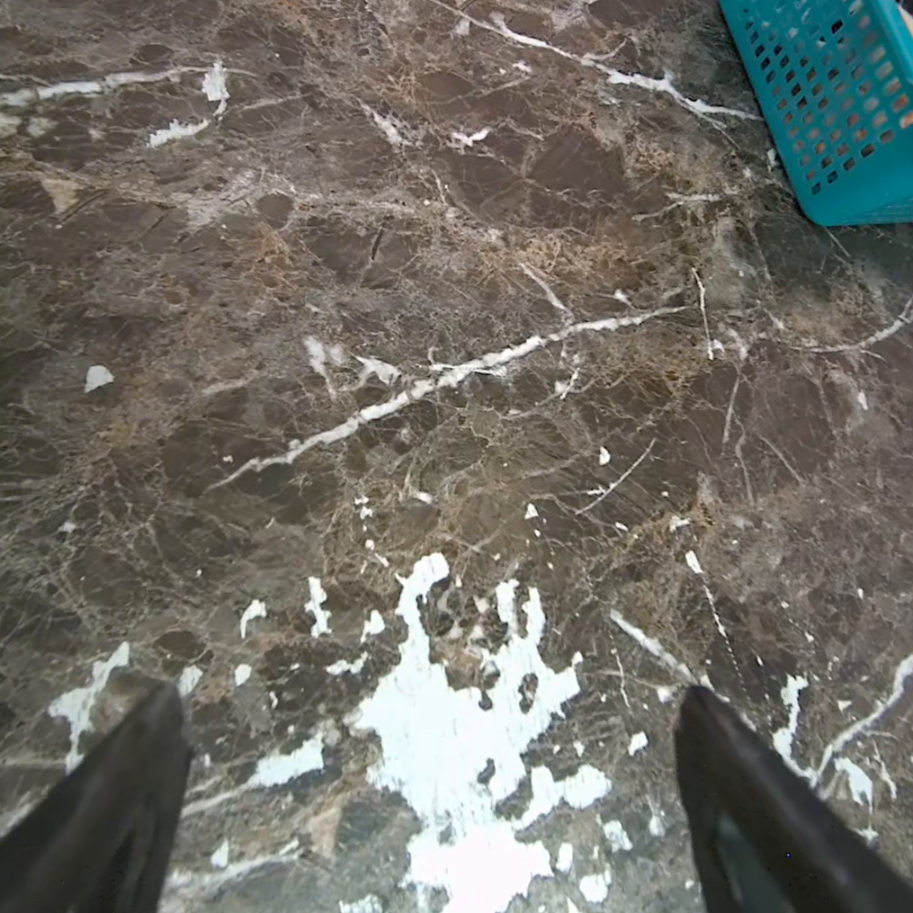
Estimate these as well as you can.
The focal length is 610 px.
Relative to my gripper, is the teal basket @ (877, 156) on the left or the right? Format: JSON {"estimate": "right"}
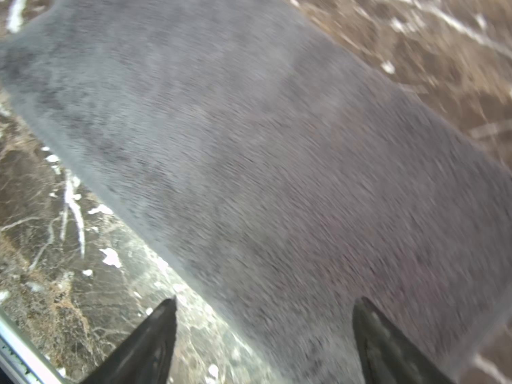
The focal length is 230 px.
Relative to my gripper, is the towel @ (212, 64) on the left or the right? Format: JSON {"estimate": "left"}
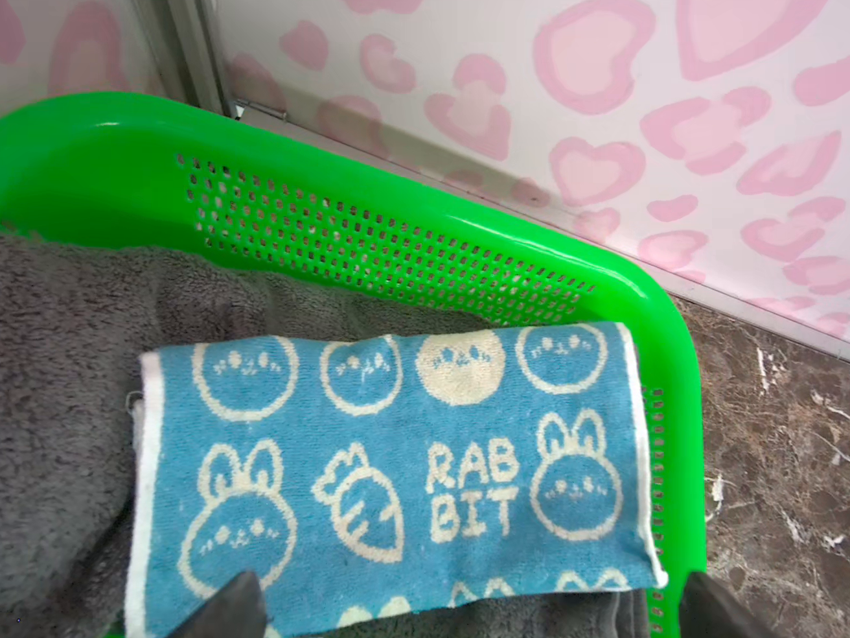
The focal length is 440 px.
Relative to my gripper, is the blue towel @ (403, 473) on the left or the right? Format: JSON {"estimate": "left"}
